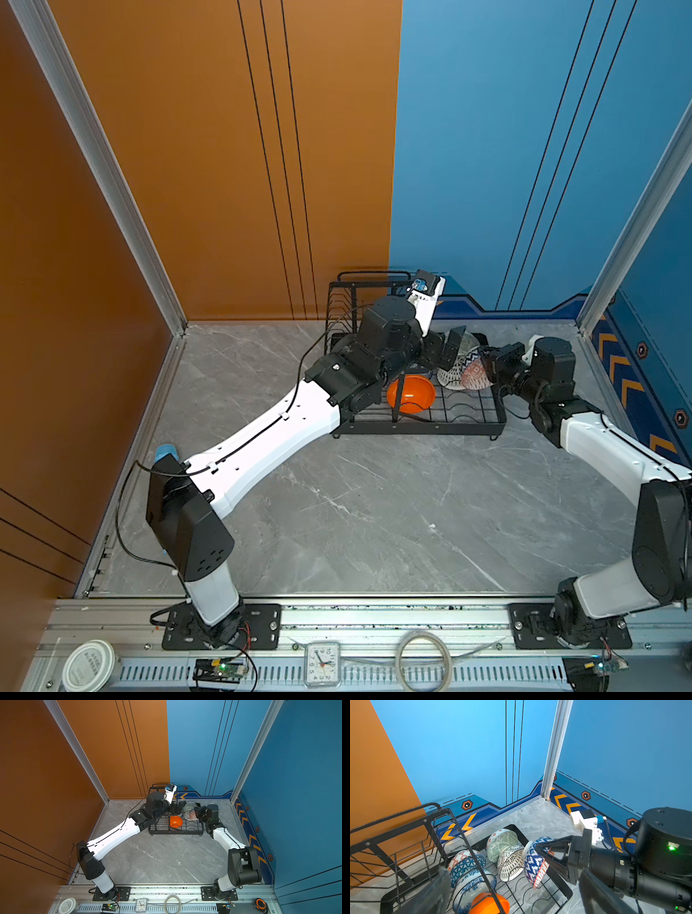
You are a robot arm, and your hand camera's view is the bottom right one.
I want to know how far the blue bowl at 532,866 is from the camera.
[A] 17.3 cm [B] 10.7 cm [C] 44.8 cm [D] 27.8 cm
D
Give me the range from the camera to the spot at pixel 640,888.
[A] 62.4 cm [B] 33.8 cm [C] 18.3 cm
C
Checking: how far is the spot at pixel 435,852 from my camera right now?
[A] 23.9 cm [B] 50.6 cm
B
